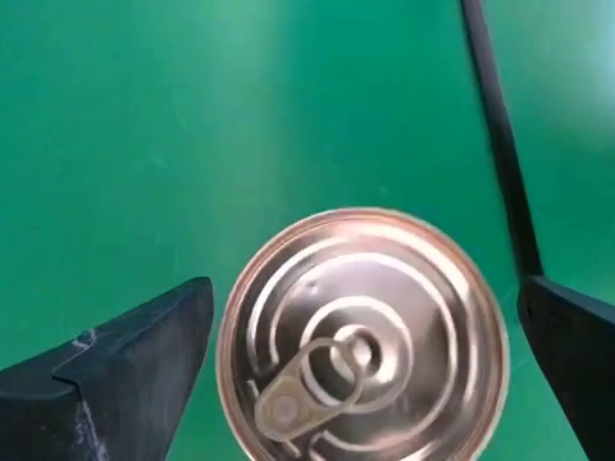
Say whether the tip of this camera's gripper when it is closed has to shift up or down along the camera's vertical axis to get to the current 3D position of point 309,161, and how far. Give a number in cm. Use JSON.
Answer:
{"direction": "up", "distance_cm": 4.9}

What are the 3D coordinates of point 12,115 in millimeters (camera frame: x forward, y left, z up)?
(188, 127, 50)

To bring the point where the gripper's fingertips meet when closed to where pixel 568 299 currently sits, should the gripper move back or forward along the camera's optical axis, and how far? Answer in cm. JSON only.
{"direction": "back", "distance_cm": 2.2}

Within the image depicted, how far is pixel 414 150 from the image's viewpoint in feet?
0.623

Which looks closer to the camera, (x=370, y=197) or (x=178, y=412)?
(x=178, y=412)

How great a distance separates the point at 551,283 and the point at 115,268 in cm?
15.5

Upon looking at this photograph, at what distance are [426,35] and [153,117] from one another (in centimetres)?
13.8

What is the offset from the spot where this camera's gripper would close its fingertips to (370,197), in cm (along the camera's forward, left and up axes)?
(7.5, -1.0, 3.3)

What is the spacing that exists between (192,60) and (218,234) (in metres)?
0.085

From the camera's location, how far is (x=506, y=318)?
17.2 cm

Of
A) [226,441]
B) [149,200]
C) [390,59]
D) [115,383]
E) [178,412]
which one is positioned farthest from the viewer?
[390,59]

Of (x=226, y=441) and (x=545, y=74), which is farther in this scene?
(x=545, y=74)

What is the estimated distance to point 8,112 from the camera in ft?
0.617

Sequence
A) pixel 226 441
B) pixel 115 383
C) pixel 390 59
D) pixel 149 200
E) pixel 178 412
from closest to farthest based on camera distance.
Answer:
pixel 115 383 < pixel 178 412 < pixel 226 441 < pixel 149 200 < pixel 390 59

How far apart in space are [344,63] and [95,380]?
17.9 cm

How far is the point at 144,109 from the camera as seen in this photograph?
191 millimetres

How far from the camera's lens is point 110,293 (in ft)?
0.557

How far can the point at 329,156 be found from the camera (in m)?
0.188

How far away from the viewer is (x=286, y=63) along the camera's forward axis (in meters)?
0.199

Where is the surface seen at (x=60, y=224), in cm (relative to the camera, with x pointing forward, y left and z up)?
(17.6, 10.0, 0.2)

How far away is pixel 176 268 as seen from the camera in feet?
0.567

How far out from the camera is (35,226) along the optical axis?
0.577 ft

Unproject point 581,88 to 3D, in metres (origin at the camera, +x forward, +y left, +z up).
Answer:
(0.202, -0.139, 0.072)

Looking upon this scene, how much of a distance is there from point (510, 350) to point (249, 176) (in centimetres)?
13.3

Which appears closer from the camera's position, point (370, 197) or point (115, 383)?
point (115, 383)

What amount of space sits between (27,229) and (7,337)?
0.138ft

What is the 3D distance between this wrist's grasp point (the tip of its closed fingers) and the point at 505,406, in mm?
98
